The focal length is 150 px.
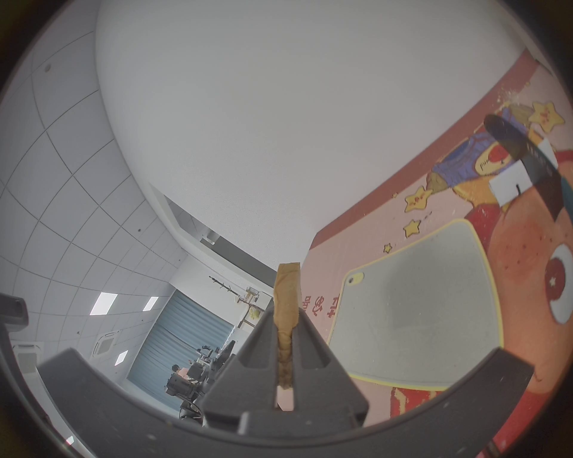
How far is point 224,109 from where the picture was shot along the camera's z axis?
42.9cm

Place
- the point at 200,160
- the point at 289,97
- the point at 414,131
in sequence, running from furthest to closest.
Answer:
the point at 200,160
the point at 289,97
the point at 414,131

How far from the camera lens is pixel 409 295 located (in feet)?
0.529

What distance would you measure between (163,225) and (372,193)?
3708 millimetres

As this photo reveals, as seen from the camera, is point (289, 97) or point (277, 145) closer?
point (289, 97)

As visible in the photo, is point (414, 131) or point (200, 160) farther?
point (200, 160)

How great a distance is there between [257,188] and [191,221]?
374.0 cm

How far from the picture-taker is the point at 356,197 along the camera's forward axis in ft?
1.606

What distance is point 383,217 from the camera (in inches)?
12.76

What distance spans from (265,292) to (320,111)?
116.04 inches

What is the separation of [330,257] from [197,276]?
16.881 ft

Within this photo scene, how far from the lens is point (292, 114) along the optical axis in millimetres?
371

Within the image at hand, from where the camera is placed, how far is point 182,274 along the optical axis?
4.313 meters

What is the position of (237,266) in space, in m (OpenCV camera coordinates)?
(-0.885, 0.690, 2.733)

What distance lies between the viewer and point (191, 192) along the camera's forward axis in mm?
1030

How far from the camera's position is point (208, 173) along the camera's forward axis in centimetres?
75.7

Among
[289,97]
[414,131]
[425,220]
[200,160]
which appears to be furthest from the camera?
[200,160]

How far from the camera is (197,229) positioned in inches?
158.23

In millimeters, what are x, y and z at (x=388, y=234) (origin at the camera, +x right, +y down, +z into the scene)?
(205, 11, 277)

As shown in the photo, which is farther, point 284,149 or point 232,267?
point 232,267

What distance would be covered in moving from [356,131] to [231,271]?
9.661 ft

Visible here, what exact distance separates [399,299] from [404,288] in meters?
0.016

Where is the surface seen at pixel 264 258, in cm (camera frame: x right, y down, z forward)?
(-18.7, 26.5, 135.7)
